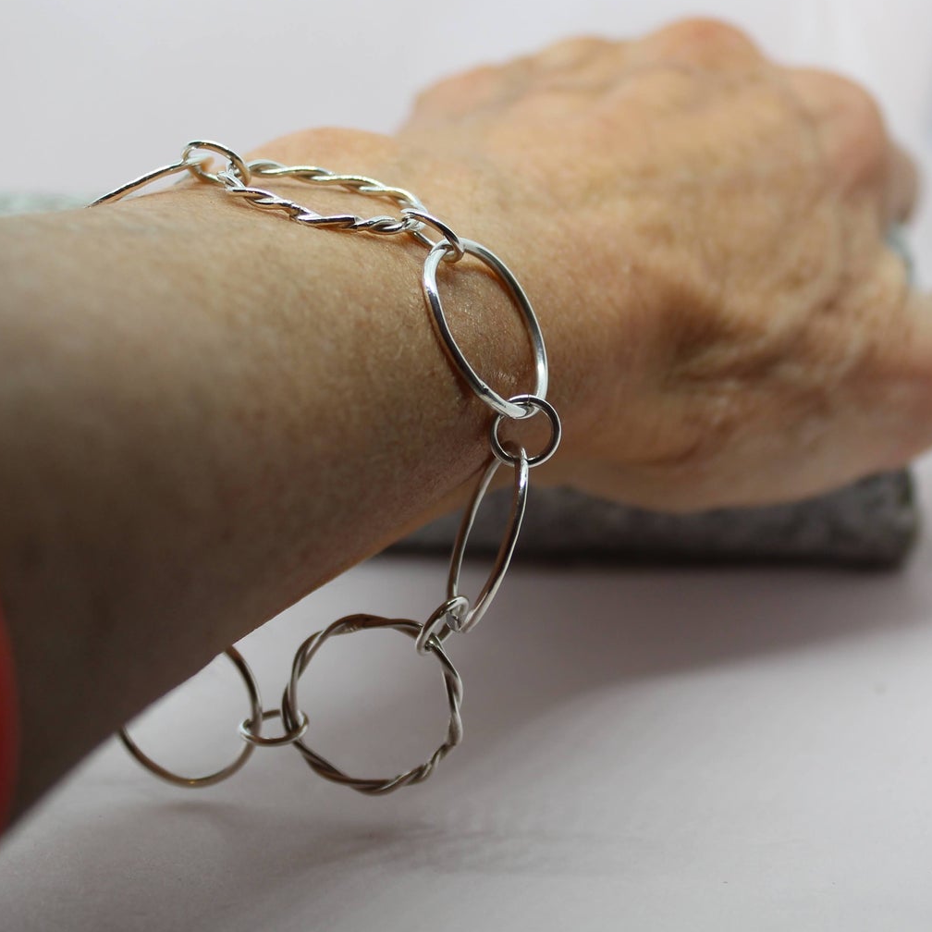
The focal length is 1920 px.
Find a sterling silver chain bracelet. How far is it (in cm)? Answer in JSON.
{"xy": [502, 454], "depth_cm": 23.9}
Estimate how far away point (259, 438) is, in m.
0.193
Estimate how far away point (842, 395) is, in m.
0.310
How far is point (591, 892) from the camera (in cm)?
25.1
